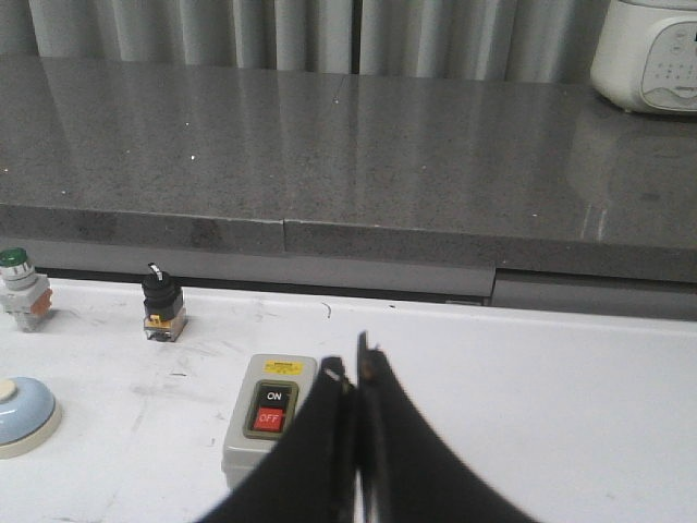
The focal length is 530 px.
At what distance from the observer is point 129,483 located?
1.292ft

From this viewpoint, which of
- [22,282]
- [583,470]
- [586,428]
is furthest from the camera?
[22,282]

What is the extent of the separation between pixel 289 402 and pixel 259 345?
13.7cm

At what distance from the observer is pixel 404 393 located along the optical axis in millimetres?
92

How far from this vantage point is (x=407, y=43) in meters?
1.070

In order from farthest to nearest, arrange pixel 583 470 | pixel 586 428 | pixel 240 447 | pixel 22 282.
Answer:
pixel 22 282
pixel 586 428
pixel 583 470
pixel 240 447

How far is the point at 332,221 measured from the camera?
1.784 ft

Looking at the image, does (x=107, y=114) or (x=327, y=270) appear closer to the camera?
(x=327, y=270)

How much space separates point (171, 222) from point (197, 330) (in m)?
0.113

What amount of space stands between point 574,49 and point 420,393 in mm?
859

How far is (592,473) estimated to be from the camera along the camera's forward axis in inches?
16.23

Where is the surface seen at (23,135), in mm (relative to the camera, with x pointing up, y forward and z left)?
(152, 726, 431)

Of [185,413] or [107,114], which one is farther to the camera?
[107,114]

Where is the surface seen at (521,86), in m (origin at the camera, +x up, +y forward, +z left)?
(0.309, 1.027, -0.335)

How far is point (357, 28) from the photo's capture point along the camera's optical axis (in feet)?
3.475

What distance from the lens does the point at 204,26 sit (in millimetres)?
1077

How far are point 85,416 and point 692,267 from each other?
569 mm

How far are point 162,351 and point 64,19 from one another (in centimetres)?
90.5

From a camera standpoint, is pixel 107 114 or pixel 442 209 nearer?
pixel 442 209

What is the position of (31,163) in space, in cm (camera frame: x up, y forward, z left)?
(10.1, 64.5, 37.4)

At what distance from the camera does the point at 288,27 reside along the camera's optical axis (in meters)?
1.060

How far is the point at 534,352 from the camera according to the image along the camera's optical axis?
20.69 inches

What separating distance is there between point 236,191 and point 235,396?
0.770 feet
